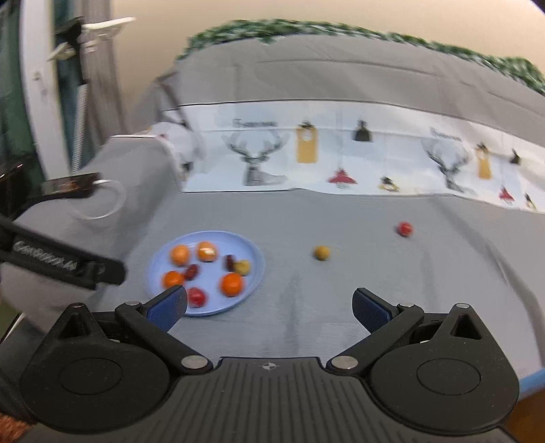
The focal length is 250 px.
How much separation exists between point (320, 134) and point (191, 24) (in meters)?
0.688

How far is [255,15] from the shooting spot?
68.3 centimetres

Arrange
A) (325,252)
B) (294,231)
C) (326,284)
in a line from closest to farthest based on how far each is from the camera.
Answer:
(326,284) < (325,252) < (294,231)

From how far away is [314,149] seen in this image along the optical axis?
719 millimetres

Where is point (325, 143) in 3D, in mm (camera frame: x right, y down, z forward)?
(159, -252, 713)

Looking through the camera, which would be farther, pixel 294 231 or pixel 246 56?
pixel 246 56

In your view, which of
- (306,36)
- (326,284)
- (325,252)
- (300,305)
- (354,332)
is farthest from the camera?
(306,36)

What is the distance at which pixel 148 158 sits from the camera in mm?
547

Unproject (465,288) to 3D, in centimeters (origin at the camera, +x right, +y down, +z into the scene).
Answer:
(34.9, 10.8, 35.1)

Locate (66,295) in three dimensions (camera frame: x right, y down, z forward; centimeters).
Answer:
(-31.7, 10.4, 29.0)

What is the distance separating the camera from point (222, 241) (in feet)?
1.588

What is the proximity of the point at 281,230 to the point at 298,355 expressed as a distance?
0.282 metres

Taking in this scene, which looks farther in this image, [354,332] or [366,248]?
[366,248]

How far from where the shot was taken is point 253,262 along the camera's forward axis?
433 millimetres

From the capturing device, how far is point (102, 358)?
5.0cm

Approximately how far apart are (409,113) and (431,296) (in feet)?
1.849

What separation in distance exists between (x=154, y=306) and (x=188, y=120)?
751 millimetres

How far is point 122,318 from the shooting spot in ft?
0.242

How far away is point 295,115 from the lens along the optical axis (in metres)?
0.706

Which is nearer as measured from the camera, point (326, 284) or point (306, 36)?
point (326, 284)

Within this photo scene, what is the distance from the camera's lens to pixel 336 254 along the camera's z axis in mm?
461

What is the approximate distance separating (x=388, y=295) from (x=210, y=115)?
0.685 m

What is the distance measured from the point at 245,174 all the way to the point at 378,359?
0.700 m
